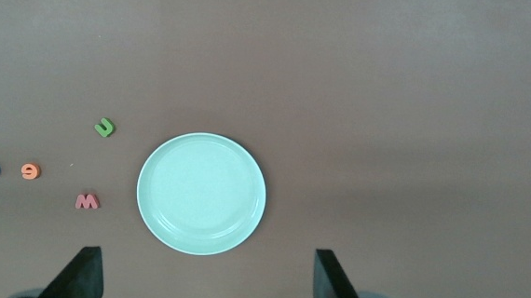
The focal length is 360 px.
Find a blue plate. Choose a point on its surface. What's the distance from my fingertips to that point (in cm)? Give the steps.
Where the fingertips would meet: pixel (211, 257), depth ≈ 16.4 cm
Blue plate: pixel (200, 182), depth ≈ 57.1 cm
Ahead = object depth - fingertip depth = 57.1 - 16.4 = 40.7 cm
Right of the fingertips ≈ -4.4 cm
Down from the fingertips ≈ 3.0 cm
Total distance = √(ahead² + right² + down²) = √(40.7² + (-4.4)² + 3.0²) = 41.0 cm
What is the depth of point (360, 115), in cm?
55.5
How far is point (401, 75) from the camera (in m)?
0.544
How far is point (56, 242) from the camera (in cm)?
59.8
